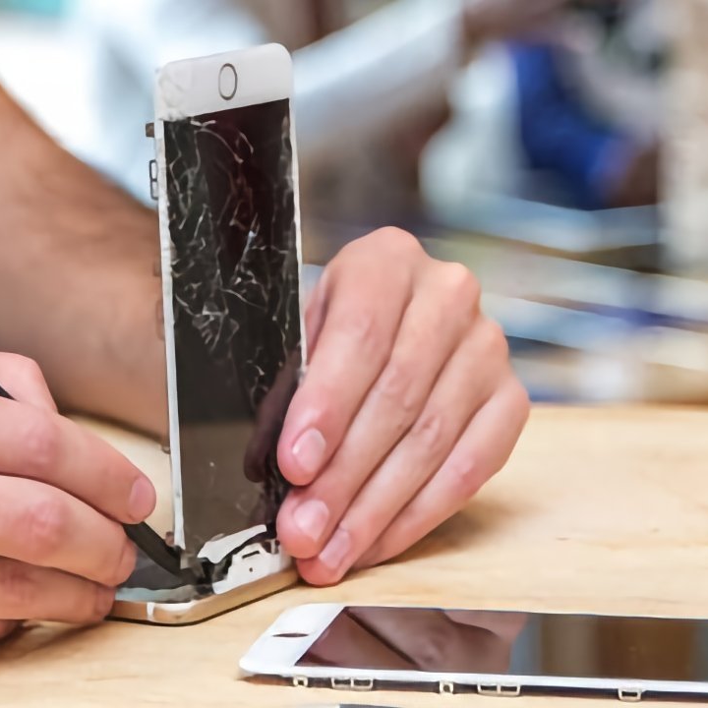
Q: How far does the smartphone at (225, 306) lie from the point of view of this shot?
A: About 61.8 centimeters.
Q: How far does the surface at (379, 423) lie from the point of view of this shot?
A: About 66.2 centimeters.
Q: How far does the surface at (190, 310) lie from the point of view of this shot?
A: About 60.7 centimeters.
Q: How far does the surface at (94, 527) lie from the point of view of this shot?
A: About 57.5 centimeters.
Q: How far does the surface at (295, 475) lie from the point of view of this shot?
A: About 63.6 centimeters.
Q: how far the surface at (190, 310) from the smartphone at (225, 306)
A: About 1.6 centimeters.
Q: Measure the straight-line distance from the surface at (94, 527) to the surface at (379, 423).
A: About 12.3 centimeters.
